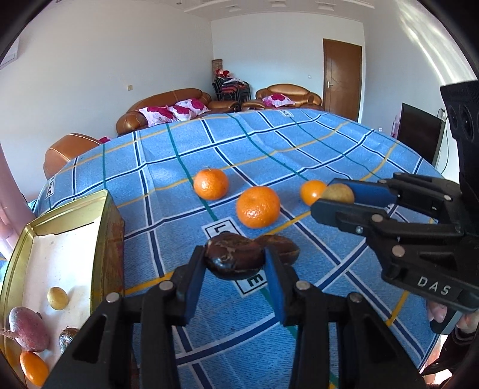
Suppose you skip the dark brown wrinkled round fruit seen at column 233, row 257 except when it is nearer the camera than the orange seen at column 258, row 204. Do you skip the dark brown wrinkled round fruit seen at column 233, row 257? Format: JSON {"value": "no"}
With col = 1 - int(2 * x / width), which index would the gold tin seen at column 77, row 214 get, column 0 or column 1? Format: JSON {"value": "column 1"}
